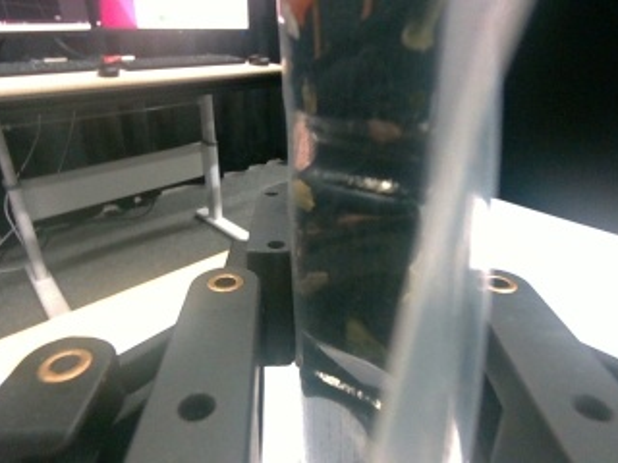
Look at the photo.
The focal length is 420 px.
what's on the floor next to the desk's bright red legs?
the desk's legs aren't red, they're a pale grey or white, and they stand on a grey floor.
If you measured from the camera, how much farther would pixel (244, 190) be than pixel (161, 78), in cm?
122 centimetres farther.
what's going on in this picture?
a shiny dark plastic-looking package with colourful specks is right in front of a black gripper, with a desk and lit screens in the background.
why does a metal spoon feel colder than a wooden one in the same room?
metal conducts heat away from your hand faster than wood does, so it feels colder even at the same temperature.
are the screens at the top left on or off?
switched on
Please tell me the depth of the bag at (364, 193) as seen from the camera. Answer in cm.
It's about 6 centimetres away.
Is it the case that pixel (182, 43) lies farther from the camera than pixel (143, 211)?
Nope
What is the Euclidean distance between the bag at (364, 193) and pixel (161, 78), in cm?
Around 123 centimetres.
